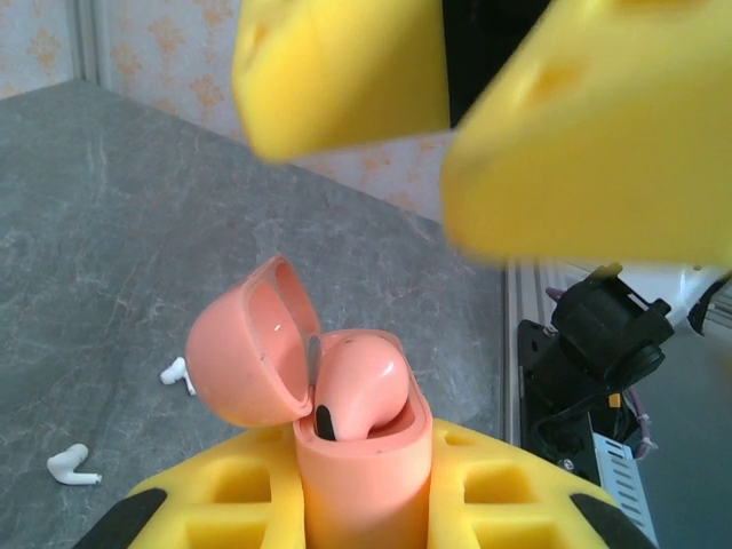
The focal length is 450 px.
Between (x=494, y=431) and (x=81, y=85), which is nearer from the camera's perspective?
(x=494, y=431)

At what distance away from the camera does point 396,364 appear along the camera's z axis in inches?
2.74

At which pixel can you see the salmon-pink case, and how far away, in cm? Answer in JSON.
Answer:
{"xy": [366, 480], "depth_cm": 6.0}

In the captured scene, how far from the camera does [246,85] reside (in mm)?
73

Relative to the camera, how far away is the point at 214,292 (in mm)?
439

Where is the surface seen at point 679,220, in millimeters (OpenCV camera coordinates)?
(35, -6, 48)

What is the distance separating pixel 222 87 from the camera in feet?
2.30

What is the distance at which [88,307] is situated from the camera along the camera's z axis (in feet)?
1.26

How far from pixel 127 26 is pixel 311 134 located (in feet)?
2.55

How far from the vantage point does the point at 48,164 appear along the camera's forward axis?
1.688ft

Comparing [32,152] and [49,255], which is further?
[32,152]

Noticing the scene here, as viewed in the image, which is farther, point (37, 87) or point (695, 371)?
point (37, 87)

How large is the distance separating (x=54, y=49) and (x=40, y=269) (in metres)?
0.46

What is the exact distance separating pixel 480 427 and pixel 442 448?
0.37m

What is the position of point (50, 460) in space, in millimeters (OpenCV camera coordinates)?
(-192, 115, 277)

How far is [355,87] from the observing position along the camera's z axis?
0.09 meters

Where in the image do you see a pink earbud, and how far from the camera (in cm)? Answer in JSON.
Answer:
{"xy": [363, 387], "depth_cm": 6.6}

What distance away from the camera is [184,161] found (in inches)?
23.66

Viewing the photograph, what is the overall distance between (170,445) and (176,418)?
0.071 feet
